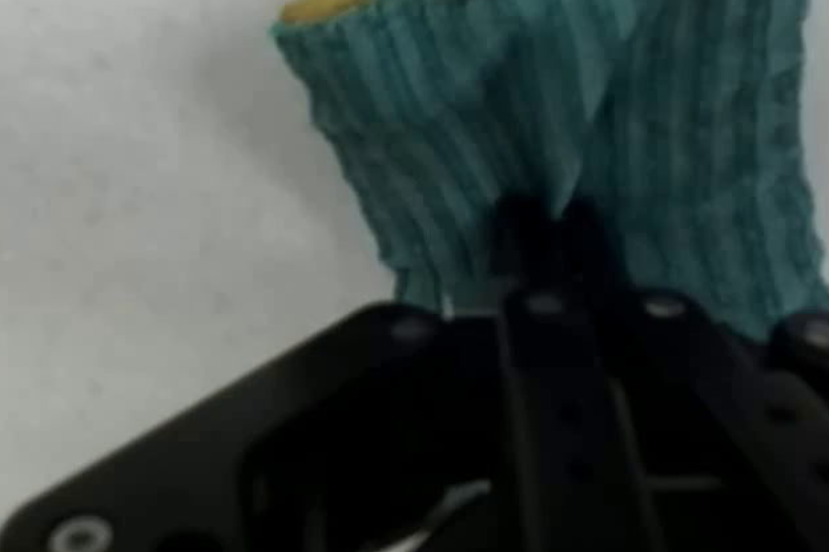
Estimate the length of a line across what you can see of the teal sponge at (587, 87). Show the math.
Physical span: about 7.7 cm
Opposite edges: (304, 91), (801, 84)
Apparent span = sqrt((801 - 304)^2 + (91 - 84)^2) = 497 px
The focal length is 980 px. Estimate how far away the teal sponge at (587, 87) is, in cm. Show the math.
Distance from the camera = focal length * physical span / apparent span = 980 * 7.7 / 497 = 15.2 cm
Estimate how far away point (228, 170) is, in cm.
18.1
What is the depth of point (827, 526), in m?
0.081
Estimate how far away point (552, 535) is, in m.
0.078
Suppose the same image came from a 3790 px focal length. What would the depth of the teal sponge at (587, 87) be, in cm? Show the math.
Distance from the camera = focal length * physical span / apparent span = 3790 * 7.7 / 497 = 58.7 cm
